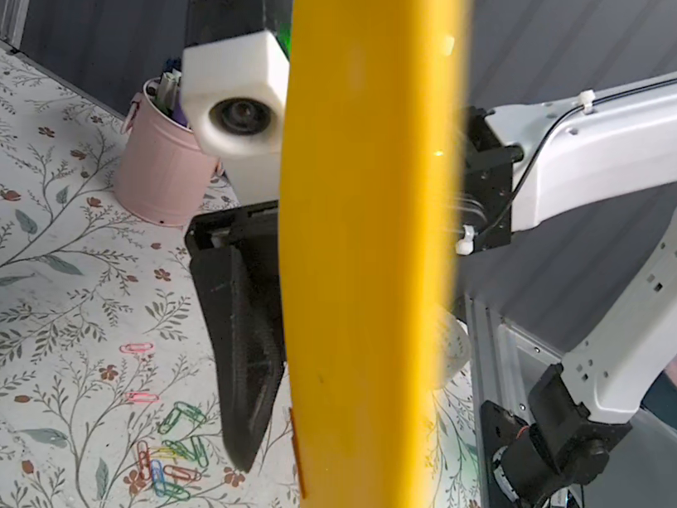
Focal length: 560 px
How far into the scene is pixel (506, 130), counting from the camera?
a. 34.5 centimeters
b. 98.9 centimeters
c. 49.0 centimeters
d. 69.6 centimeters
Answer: a
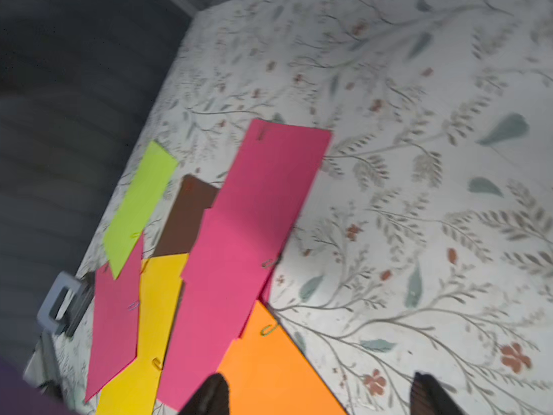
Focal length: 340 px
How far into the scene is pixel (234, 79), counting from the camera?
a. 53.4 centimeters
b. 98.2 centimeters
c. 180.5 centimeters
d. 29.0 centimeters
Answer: a
